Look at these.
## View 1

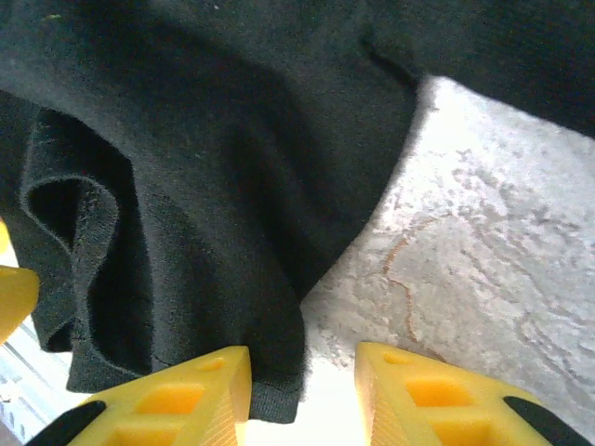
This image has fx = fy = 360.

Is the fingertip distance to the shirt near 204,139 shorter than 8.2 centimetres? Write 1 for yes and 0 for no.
1
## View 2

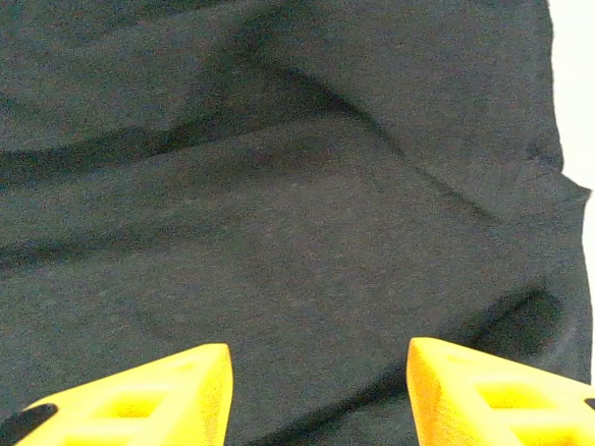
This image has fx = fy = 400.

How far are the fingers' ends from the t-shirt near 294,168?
It's 7.1 centimetres.
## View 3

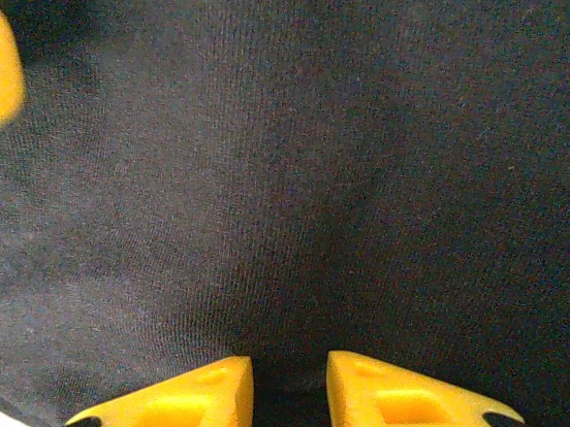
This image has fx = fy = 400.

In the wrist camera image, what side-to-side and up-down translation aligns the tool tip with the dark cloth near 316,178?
0.5 centimetres to the right and 4.6 centimetres up, then it's aligned.
